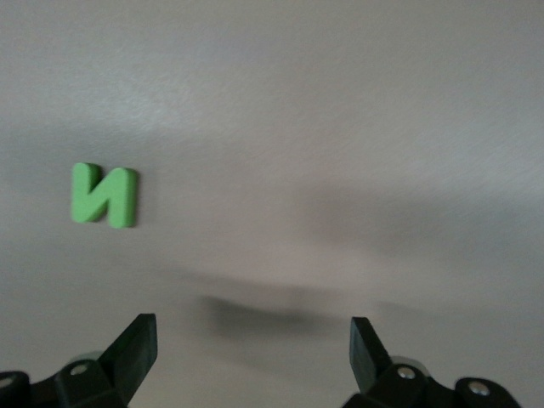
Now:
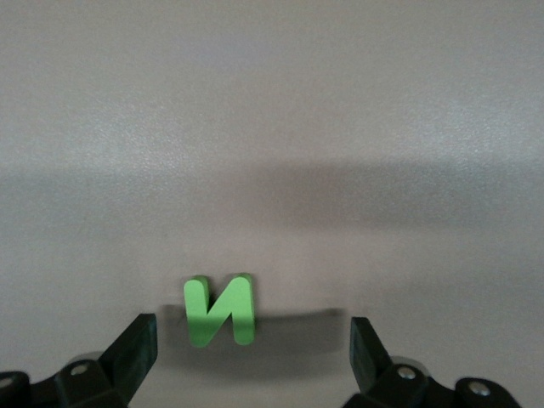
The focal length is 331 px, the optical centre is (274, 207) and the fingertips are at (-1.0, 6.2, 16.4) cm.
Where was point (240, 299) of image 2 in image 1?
[117, 186]
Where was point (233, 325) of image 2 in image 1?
[108, 208]
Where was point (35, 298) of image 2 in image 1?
out of view
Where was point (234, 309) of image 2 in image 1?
[111, 194]
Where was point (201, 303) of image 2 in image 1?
[84, 184]
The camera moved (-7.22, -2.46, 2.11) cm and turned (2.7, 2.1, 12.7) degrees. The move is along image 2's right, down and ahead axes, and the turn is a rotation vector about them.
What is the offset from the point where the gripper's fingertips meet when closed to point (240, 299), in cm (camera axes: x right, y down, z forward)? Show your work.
Match in image 1: (117, 186)
Lens distortion: small
With the camera's turn undone = (117, 186) rotated by (-2.7, -2.1, -12.7) degrees = (103, 238)
Disparity in x = 103 - 240 = -137 px
Pixels from centre = 103 - 274 = -171 px
Depth = (focal length · move right - pixels from centre · move ahead) / disparity = (331 · (-7.22) - (-171) · 2.11) / (-137) = (-2389.82 - (-360.81)) / (-137) = -2029.01 / (-137) = 14.8 cm
Right of the camera = (x - centre x) · depth / focal length = (240 - 274) · 14.8 / 331 = -1.5 cm
Down from the camera = (y - centre y) · depth / focal length = (299 - 207) · 14.8 / 331 = 4.1 cm
Offset = (right, down, depth) - fingertips = (-1.5, 4.1, 14.8) - (-1.0, 6.2, 16.4) = (-0.5, -2.1, -1.6) cm
Between the fingers? no
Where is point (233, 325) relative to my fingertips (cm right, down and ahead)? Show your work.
Match in image 1: (108, 208)
Lens distortion: small
With the camera's turn undone = (108, 208) rotated by (-2.7, -2.1, -12.7) degrees = (98, 262)
Disparity in x = 98 - 233 = -135 px
Pixels from centre = 98 - 274 = -176 px
Depth = (focal length · move right - pixels from centre · move ahead) / disparity = (331 · (-7.22) - (-176) · 2.11) / (-135) = (-2389.82 - (-371.36)) / (-135) = -2018.46 / (-135) = 15.0 cm
Right of the camera = (x - centre x) · depth / focal length = (233 - 274) · 15.0 / 331 = -1.9 cm
Down from the camera = (y - centre y) · depth / focal length = (325 - 207) · 15.0 / 331 = 5.3 cm
Offset = (right, down, depth) - fingertips = (-1.9, 5.3, 15.0) - (-1.0, 6.2, 16.4) = (-0.9, -0.9, -1.4) cm
Between the fingers? yes
